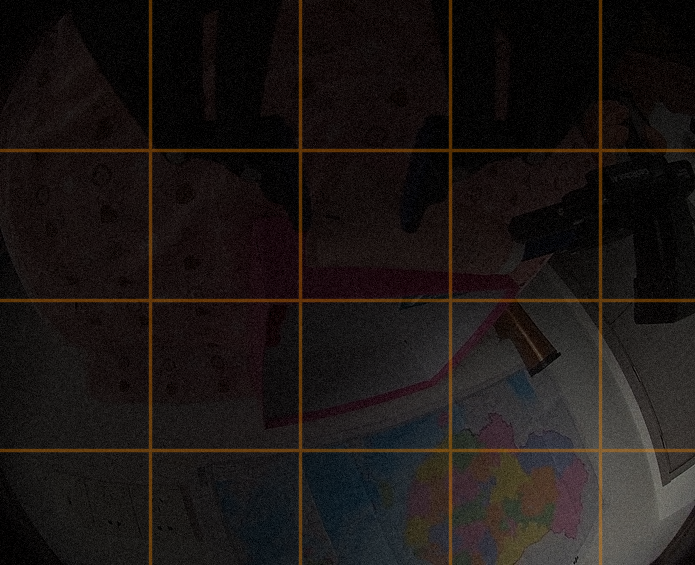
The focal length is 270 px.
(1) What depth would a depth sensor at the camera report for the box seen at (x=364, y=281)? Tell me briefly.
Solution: About 7.7 inches.
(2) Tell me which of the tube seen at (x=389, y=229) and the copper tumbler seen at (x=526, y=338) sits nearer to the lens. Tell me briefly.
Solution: The tube, I think.
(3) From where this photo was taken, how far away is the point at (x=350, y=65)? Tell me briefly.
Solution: Somewhere near 5.7 inches.
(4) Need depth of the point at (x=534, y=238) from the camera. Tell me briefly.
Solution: Close to 5.6 inches.
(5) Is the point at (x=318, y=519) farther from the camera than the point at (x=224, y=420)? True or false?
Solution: false
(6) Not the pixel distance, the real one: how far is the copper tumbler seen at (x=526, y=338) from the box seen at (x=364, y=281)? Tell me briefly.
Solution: Roughly 19.3 inches in a straight line.
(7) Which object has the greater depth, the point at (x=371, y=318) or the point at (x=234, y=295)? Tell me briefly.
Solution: That would be the point at (x=371, y=318).
